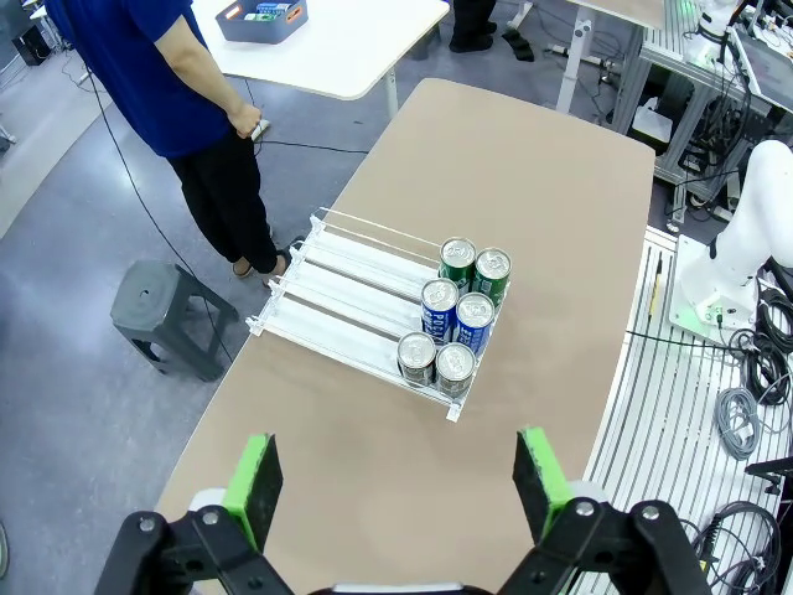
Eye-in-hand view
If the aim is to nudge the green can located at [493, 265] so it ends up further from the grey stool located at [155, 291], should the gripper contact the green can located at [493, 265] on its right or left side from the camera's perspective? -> left
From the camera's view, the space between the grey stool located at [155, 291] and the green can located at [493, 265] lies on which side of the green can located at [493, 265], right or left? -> left
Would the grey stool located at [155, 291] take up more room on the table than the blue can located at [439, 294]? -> yes
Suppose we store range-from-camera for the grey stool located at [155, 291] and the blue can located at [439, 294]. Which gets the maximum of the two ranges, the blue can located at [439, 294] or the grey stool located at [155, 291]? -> the grey stool
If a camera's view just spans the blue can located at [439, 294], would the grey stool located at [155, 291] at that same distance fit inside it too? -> no
